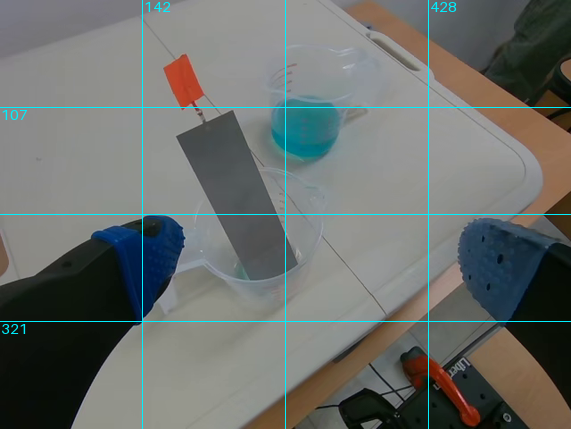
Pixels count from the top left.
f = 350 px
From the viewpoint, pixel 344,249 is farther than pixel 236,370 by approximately 5.6 centimetres.
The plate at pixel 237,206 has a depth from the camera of 27.5 centimetres.
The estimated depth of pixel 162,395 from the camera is 26.8 centimetres.
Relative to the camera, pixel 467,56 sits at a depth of 136.0 centimetres.
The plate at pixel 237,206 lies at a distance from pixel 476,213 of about 24.7 centimetres.
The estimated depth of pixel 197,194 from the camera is 36.6 centimetres.
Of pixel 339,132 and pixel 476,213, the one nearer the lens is pixel 476,213.
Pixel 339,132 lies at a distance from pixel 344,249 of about 15.3 centimetres.
